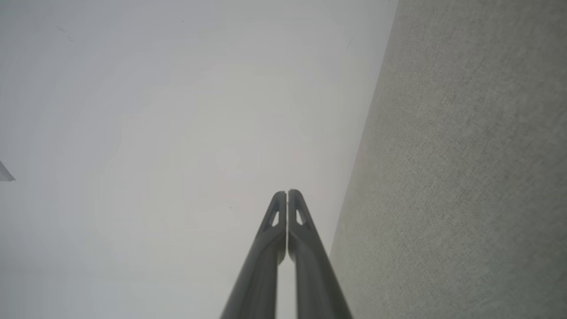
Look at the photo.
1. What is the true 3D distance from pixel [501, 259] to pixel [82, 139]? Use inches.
33.6 inches
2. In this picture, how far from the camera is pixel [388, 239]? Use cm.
26.2 centimeters
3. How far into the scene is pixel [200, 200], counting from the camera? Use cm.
72.2 centimeters
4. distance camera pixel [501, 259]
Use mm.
129 millimeters
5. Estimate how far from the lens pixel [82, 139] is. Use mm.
603 millimeters
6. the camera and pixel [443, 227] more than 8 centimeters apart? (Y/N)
Y
